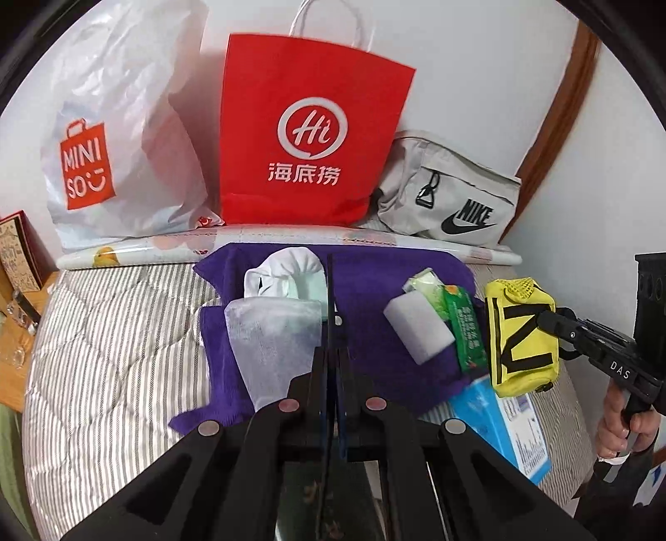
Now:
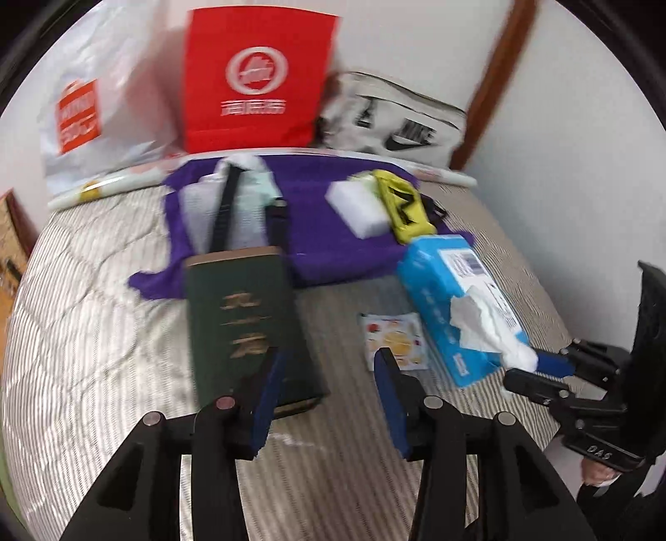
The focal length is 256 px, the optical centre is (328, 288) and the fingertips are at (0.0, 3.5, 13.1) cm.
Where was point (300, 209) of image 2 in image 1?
[356, 322]
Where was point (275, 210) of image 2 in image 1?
[332, 331]
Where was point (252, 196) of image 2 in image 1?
[307, 316]
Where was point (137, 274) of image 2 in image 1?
[181, 414]
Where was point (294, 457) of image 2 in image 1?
out of view
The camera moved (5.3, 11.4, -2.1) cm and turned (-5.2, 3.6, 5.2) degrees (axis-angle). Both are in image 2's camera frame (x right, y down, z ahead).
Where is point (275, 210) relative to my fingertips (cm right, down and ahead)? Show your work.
In image 1: (332, 331)
Lens distortion: small
With the camera's turn undone = (332, 331) rotated by (5.2, -3.6, -5.2) degrees = (319, 308)
Shift in y = 308 - 210 = 98 px
Pixels from centre = 308 - 288 = 20 px
Depth = (focal length · move down - pixels from centre · move ahead) / shift = (256 · 11.4 - 20 · (-2.1)) / 98 = (2918.4 - (-42)) / 98 = 2960.4 / 98 = 30.2 cm
Right of the camera ≈ -6.6 cm
Down from the camera ≈ -9.6 cm
From the fingertips = (right, down, depth) - fingertips = (-6.6, -9.6, 30.2) - (0.0, 3.5, 13.1) = (-6.6, -13.1, 17.1) cm
Between the fingers? no
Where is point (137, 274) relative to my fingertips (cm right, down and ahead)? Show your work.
In image 1: (181, 414)
Lens distortion: too large to triangulate
Depth by eye ≈ 18.5 cm
Right of the camera ≈ -17.5 cm
Down from the camera ≈ -1.3 cm
From the fingertips = (right, down, depth) - fingertips = (-17.5, -1.3, 18.5) - (0.0, 3.5, 13.1) = (-17.5, -4.8, 5.4) cm
Between the fingers? no
